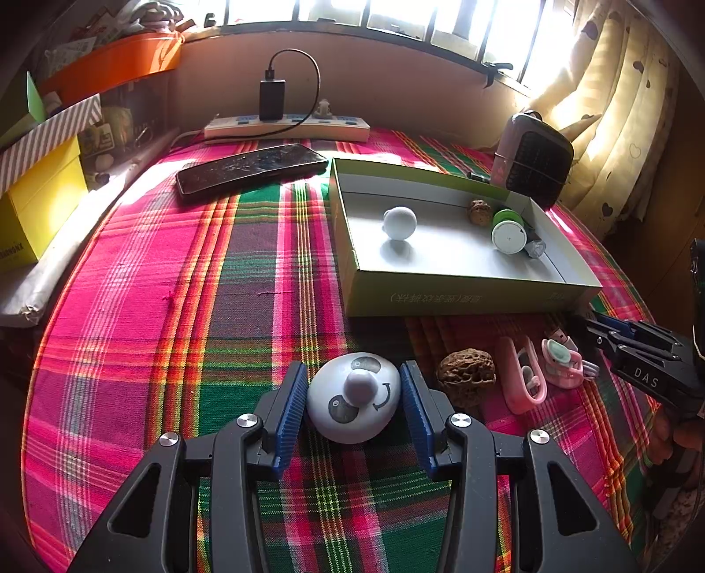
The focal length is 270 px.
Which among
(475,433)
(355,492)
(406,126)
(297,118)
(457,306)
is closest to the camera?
(475,433)

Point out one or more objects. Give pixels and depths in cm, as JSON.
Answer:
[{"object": "black phone", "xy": [251, 170], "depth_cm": 23.6}, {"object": "white panda-faced round toy", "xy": [354, 404], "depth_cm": 10.1}, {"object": "walnut", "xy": [465, 377], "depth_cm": 11.4}, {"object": "box", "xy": [441, 295], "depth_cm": 14.6}]

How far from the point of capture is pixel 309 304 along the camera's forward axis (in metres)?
0.156

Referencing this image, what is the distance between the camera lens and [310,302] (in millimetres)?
157

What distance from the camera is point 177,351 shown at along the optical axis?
12.2cm

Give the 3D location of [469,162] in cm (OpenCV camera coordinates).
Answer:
(21.5, -24.9, 41.9)

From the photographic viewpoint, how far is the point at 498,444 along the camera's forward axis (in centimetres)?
6.7

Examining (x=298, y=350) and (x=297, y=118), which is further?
(x=297, y=118)

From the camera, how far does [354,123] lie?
357 millimetres

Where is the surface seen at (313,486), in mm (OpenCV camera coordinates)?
(-17, 79, 94)

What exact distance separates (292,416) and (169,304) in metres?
0.109

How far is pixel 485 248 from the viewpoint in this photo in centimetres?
22.4

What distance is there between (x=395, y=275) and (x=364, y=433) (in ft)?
0.239

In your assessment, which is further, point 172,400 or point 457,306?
point 457,306

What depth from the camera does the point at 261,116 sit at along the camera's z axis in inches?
12.91

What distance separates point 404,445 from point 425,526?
0.042 m

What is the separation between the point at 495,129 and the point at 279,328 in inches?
27.38

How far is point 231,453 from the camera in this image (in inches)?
2.40
